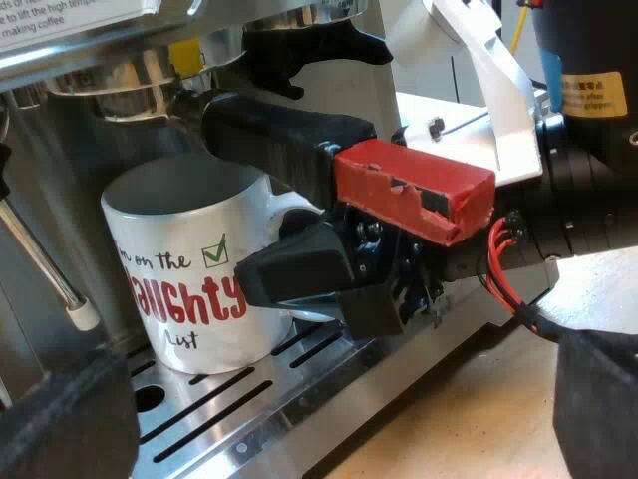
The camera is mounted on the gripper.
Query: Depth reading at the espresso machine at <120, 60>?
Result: 20.5 centimetres
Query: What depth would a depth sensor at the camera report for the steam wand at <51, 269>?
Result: 30.6 centimetres
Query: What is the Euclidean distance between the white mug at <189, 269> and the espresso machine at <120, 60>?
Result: 10.4 centimetres
